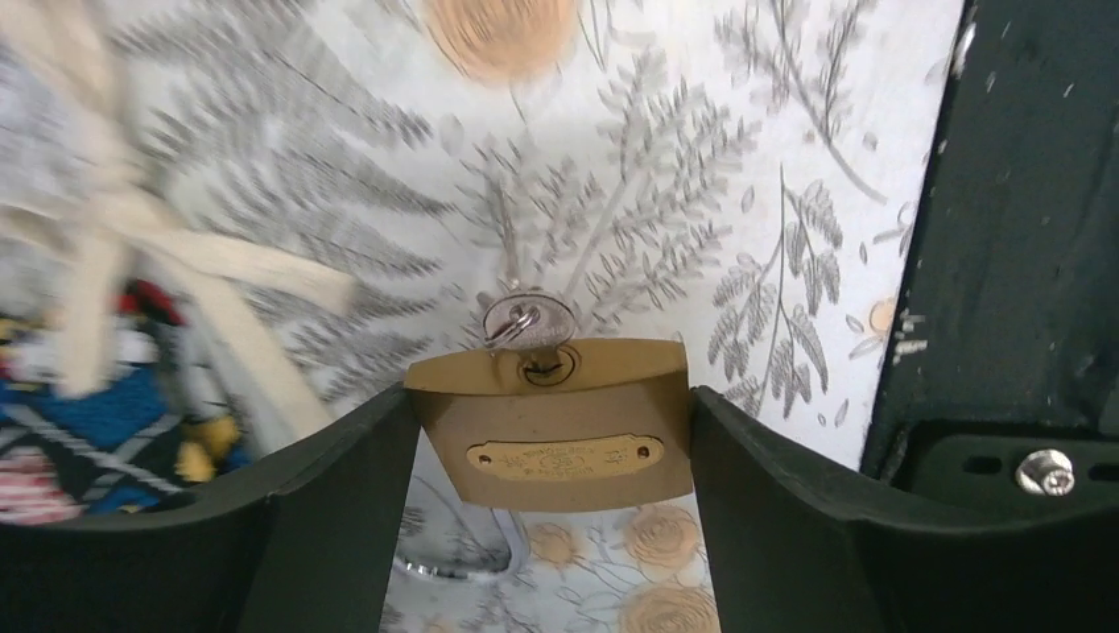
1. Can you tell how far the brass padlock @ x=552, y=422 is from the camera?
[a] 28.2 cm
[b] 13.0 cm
[b] 13.0 cm
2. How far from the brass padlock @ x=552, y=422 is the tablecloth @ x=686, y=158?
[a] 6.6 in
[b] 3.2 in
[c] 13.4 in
[b] 3.2 in
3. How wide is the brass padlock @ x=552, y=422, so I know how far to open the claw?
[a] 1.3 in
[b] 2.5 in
[b] 2.5 in
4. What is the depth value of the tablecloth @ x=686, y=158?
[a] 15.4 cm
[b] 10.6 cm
[a] 15.4 cm
